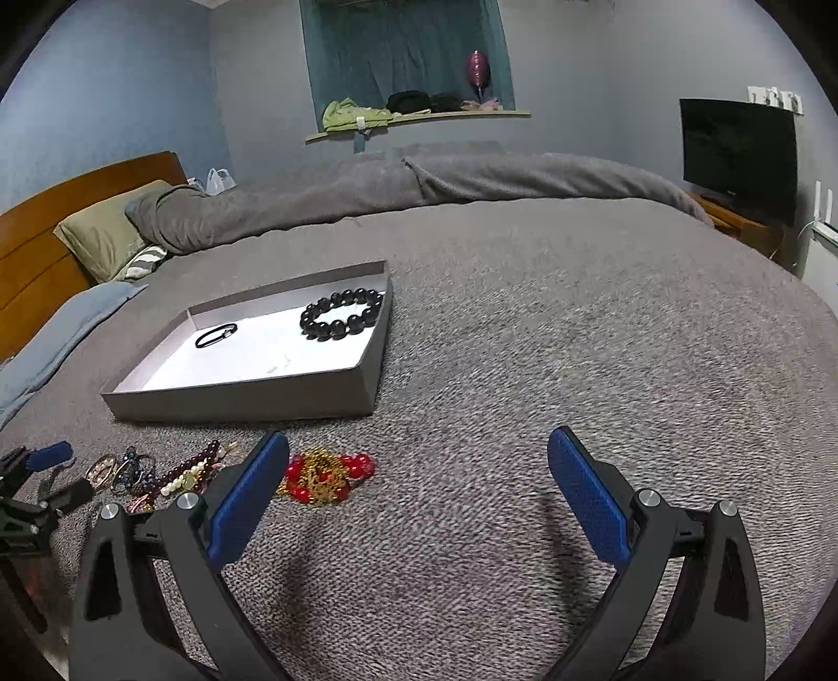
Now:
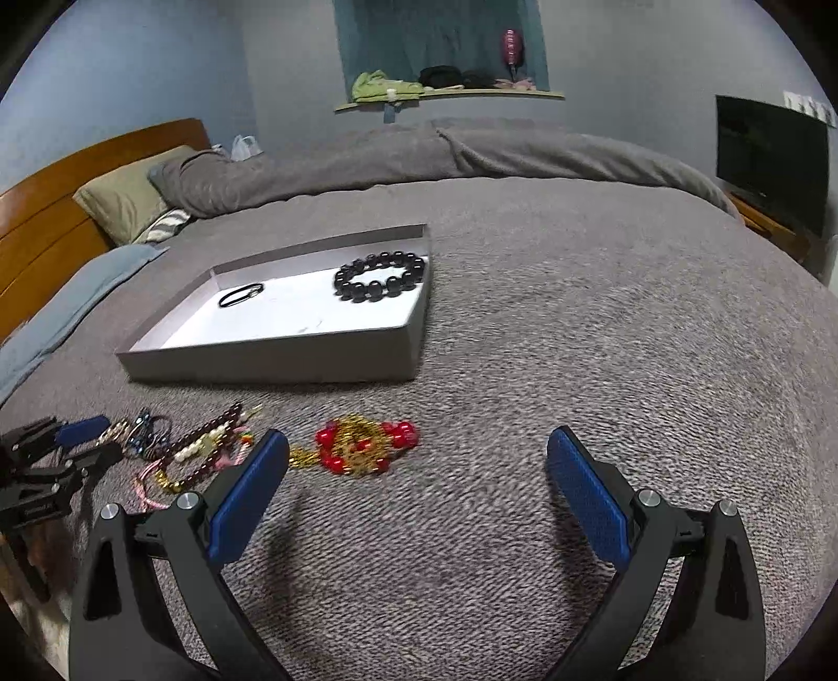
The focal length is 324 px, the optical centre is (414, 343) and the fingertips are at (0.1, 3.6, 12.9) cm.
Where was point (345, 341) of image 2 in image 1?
[308, 381]
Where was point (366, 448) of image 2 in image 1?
[327, 479]
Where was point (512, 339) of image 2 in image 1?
[463, 370]
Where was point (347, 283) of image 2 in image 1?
[312, 322]
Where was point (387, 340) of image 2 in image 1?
[342, 379]
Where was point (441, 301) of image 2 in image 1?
[399, 337]
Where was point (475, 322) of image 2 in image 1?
[429, 356]
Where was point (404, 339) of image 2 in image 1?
[358, 378]
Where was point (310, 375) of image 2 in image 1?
[278, 413]
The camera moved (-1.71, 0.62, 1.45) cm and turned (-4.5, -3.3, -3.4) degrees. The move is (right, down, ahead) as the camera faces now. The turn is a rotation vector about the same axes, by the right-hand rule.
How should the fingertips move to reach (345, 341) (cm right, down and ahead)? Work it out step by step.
Match in image 1: (308, 381)
Lens distortion: too large to triangulate
Estimated depth ≈ 17.0 cm
Right of the camera = (x - centre x) × depth / focal length = (345 - 414) × 17.0 / 324 = -3.6 cm
Down from the camera = (y - centre y) × depth / focal length = (341 - 343) × 17.0 / 324 = -0.1 cm
From the fingertips = (right, down, depth) - fingertips = (-3.6, -0.1, 17.0) - (0.1, 3.6, 12.9) = (-3.7, -3.7, 4.1) cm
Between the fingers? no
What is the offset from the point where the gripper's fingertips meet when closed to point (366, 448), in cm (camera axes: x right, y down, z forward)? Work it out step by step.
Match in image 1: (327, 479)
Lens distortion: too large to triangulate
Estimated depth ≈ 14.1 cm
Right of the camera ≈ -2.2 cm
Down from the camera ≈ 4.8 cm
From the fingertips = (right, down, depth) - fingertips = (-2.2, 4.8, 14.1) - (0.1, 3.6, 12.9) = (-2.3, 1.2, 1.2) cm
Between the fingers? maybe
